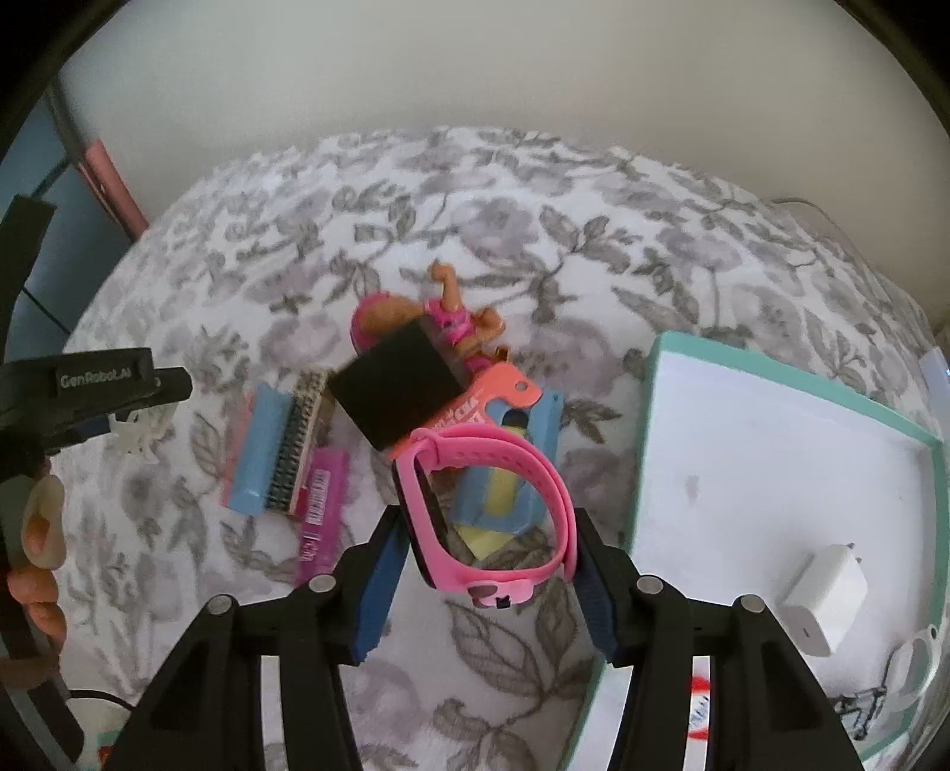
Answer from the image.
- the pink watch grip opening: 4.7 centimetres
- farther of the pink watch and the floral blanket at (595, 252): the floral blanket
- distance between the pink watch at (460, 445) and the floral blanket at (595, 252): 17.4 centimetres
